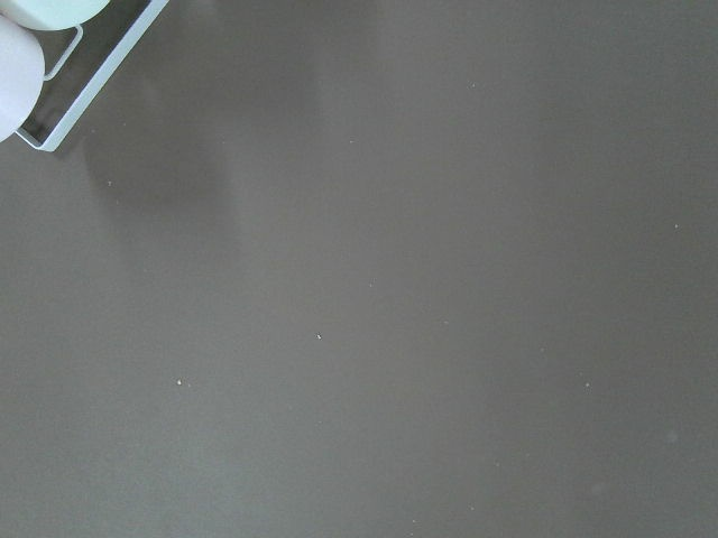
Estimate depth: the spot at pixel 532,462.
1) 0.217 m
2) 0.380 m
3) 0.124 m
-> 2
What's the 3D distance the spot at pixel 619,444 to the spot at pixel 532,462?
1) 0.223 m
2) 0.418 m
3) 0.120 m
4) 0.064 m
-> 4
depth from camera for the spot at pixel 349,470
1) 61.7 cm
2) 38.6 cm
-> 2
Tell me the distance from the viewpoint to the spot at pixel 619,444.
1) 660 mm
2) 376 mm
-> 2
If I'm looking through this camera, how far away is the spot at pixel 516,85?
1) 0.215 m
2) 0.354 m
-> 2
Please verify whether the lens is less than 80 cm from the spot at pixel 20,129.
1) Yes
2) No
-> 1
